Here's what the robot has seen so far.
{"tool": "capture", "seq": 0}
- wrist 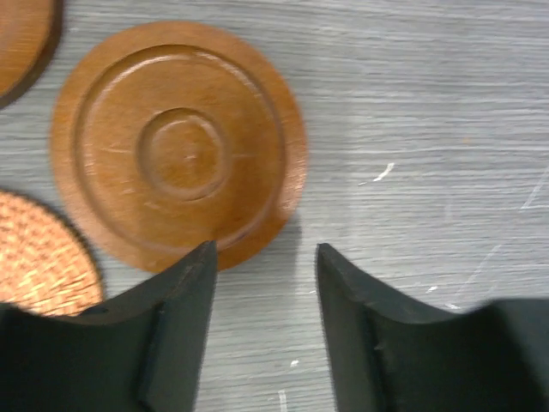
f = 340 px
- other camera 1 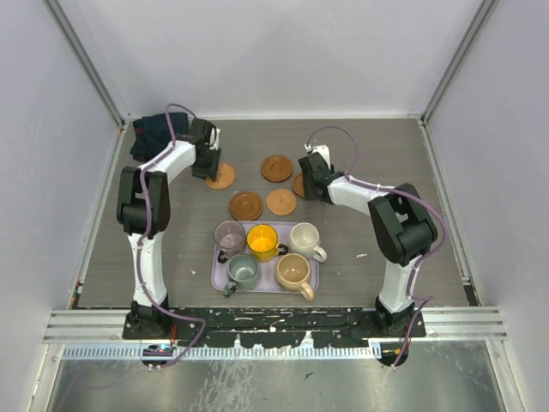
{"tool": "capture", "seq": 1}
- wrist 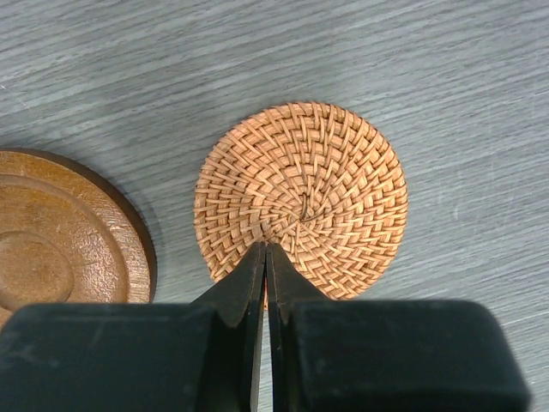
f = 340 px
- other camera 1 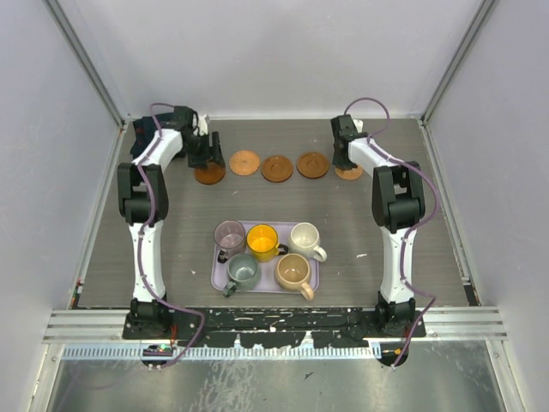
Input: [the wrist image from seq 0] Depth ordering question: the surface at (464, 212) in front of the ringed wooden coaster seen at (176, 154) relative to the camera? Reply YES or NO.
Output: NO
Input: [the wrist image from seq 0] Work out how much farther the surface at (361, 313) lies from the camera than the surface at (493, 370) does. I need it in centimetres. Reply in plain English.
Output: Roughly 3.8 cm.
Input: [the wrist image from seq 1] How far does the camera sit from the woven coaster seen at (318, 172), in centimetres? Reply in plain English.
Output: Its depth is about 14.0 cm.
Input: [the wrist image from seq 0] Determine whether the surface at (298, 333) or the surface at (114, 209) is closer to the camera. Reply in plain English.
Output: That would be the surface at (114, 209).
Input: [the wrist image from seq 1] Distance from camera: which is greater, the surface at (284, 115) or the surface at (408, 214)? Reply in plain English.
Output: The surface at (408, 214) is farther.
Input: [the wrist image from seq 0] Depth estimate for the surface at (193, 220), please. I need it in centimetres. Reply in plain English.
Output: About 15.6 cm from the camera.
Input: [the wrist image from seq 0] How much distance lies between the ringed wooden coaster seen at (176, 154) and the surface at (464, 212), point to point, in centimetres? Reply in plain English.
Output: It's about 15.3 cm.
